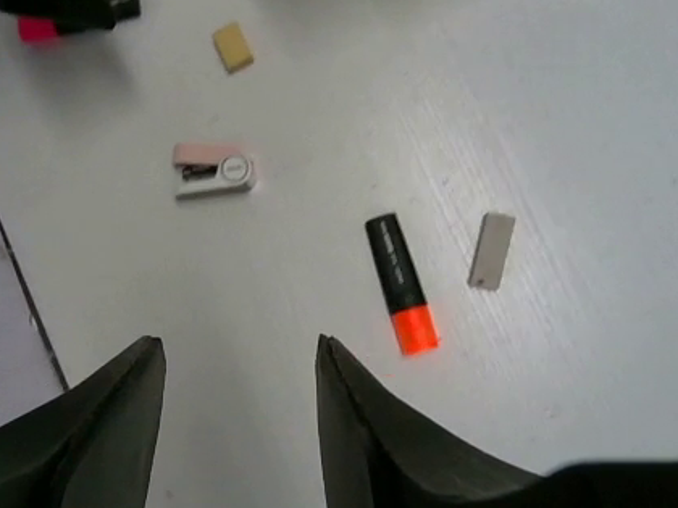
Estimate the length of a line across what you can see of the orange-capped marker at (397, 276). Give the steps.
Real span ≈ 10.6 cm
Opposite edges: (377, 216), (423, 352)
Span in pixels = √((423 − 377)² + (352 − 216)²) = 144 px
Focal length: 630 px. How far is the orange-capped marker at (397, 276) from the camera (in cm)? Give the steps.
Distance from the camera = focal length × real span ÷ span in pixels = 630 × 10.6 ÷ 144 = 46.4 cm
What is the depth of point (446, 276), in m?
0.476
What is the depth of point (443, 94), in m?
0.484
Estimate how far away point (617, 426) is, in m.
0.449
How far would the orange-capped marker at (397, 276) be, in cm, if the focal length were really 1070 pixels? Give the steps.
Distance from the camera = focal length × real span ÷ span in pixels = 1070 × 10.6 ÷ 144 = 78.8 cm
